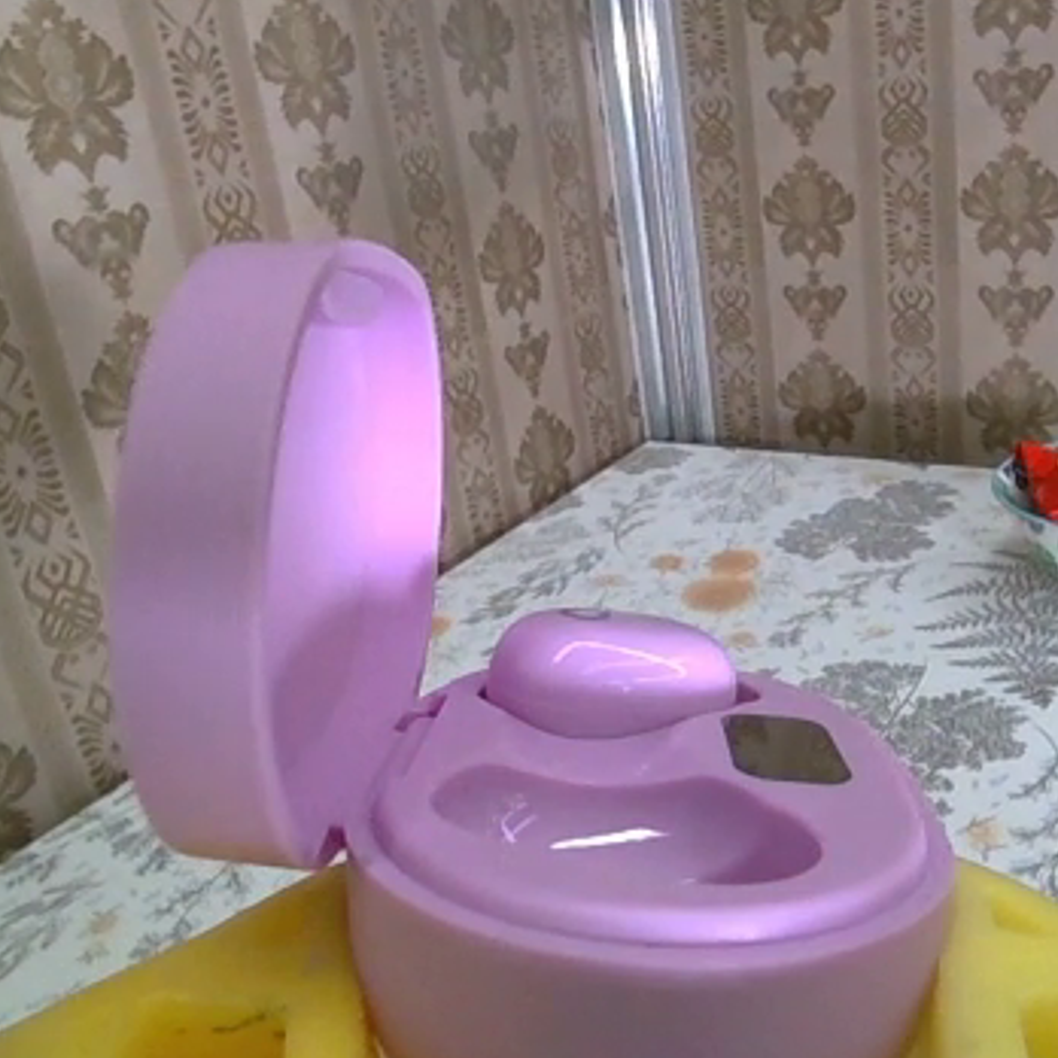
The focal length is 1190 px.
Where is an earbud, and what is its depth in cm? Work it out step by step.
Pixel: (576, 670)
Edge pixels: (490, 673), (734, 673)
Size in pixels = 734 - 490 = 244 px
Real size ~ 2.0 cm
Distance = focal length * real size / size in pixels = 1190 * 2.0 / 244 = 9.8 cm
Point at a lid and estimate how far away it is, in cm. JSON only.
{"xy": [311, 570], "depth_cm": 8.7}
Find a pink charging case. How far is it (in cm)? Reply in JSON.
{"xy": [542, 874], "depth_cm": 6.4}
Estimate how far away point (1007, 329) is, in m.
0.778
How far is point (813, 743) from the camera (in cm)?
8.8
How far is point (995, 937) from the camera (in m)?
0.073
